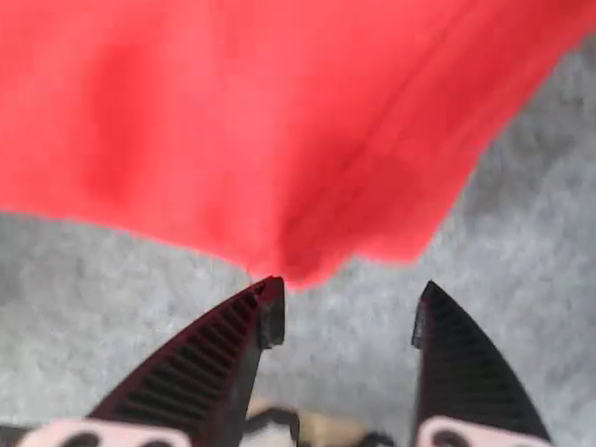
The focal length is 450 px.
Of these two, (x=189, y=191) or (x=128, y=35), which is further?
(x=189, y=191)

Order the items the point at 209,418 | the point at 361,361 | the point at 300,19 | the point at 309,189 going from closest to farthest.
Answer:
the point at 209,418 → the point at 300,19 → the point at 309,189 → the point at 361,361

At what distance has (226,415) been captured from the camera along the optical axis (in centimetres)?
8.8

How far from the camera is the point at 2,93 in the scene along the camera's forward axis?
0.12m

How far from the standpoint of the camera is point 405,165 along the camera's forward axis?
5.15 inches

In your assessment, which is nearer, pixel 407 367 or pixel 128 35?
pixel 128 35

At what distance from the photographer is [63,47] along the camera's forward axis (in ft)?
0.38

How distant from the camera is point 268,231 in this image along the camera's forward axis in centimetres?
14.8

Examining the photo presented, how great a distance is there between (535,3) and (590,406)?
0.18 m

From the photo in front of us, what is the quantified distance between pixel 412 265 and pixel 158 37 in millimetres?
105

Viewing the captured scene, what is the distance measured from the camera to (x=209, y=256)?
0.511 ft

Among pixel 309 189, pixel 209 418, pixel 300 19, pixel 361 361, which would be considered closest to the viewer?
pixel 209 418

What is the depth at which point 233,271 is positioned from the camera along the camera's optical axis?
0.522ft

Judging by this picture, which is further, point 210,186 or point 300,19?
point 210,186

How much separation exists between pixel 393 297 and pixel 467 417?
0.09 m

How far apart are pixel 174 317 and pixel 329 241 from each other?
7.1 cm

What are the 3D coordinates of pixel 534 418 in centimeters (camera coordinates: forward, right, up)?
(7.8, 4.1, -3.4)

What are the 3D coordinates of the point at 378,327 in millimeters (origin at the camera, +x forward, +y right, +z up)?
(172, 31, -40)

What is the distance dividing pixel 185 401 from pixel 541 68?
11.4 centimetres

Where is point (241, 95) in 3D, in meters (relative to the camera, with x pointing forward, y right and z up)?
(0.122, -0.015, 0.035)

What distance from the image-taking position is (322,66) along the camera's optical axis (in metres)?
0.12

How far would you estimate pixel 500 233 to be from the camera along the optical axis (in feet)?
0.47

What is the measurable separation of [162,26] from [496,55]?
84 mm
